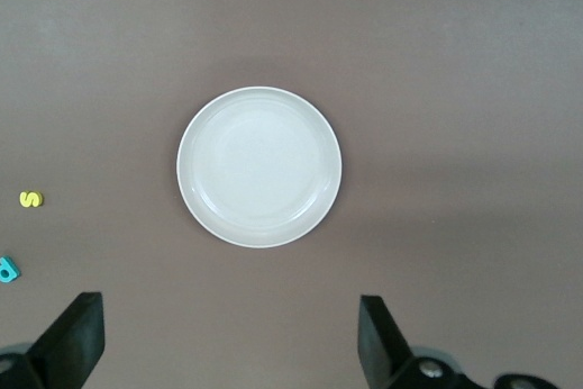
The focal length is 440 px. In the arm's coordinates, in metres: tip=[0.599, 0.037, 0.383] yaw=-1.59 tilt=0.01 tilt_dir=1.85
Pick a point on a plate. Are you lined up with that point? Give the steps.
Plate: at (258, 153)
Going straight down, the gripper lands at: (255, 158)
Offset right in the picture ≈ 0.005 m
Offset up in the picture ≈ 0.006 m
Picture right, in the arm's axes = (cos(yaw), sin(yaw)) = (cos(-1.59), sin(-1.59)) = (-0.019, -1.000)
Picture up, in the arm's axes = (-sin(yaw), cos(yaw)) = (1.000, -0.019)
Move = offset right × picture right + offset up × picture up = 0.005 × (-0.019, -1.000) + 0.006 × (1.000, -0.019) = (0.006, -0.005) m
Goal = tip + move = (0.599, 0.037) + (0.006, -0.005) = (0.605, 0.032) m
Length of the move = √(0.006² + (-0.005)²) = 0.008 m
Lined up (within 0.02 m)? 0.008 < 0.02, so yes
